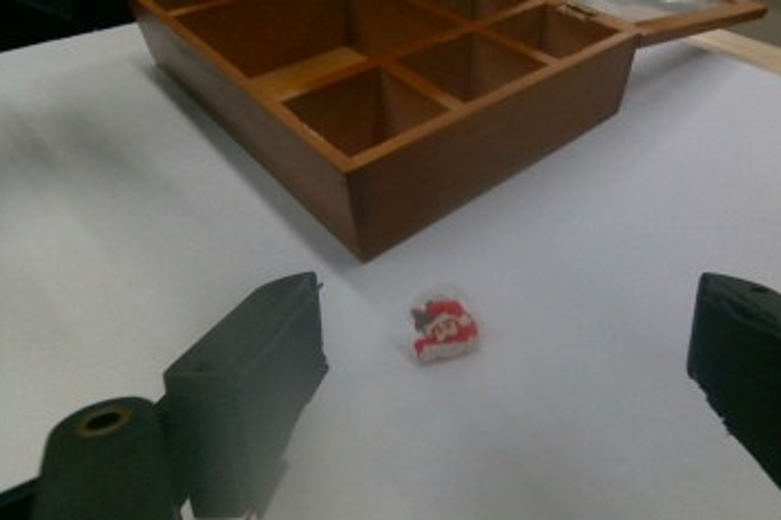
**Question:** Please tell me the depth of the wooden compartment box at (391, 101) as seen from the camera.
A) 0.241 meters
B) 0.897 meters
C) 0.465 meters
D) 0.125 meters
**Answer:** A

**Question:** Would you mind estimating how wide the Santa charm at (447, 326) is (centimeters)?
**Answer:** 1.9 centimeters

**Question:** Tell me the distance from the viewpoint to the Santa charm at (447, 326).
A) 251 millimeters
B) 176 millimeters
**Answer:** B

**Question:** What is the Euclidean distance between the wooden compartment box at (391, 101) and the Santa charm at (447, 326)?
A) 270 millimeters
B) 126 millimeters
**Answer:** B

